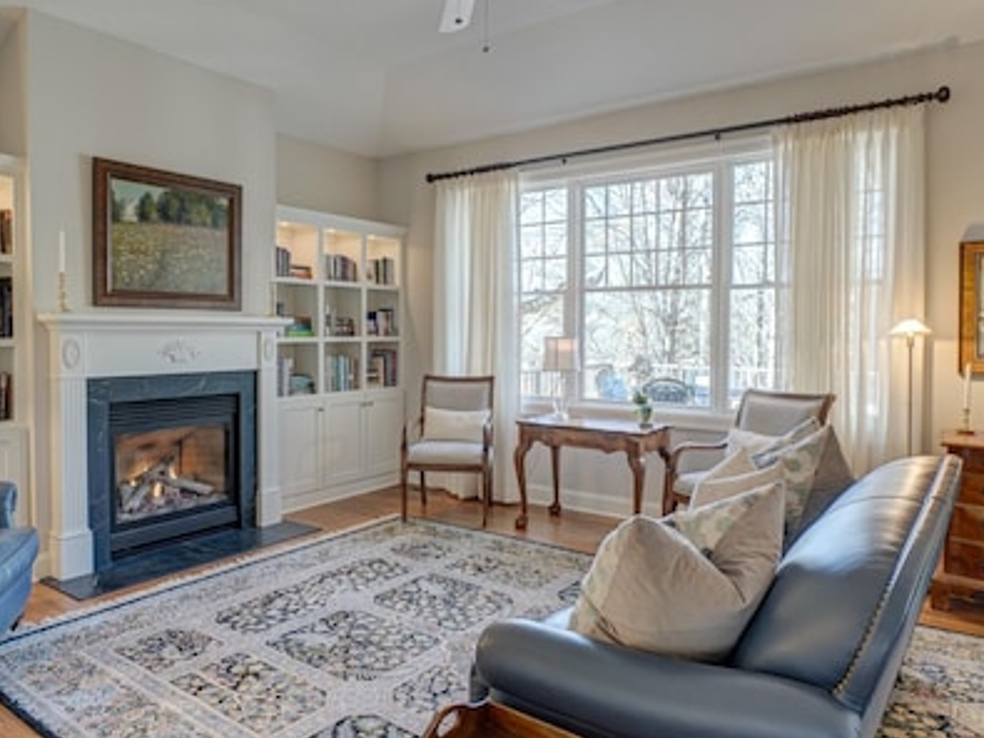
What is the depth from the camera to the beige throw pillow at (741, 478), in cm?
229.9
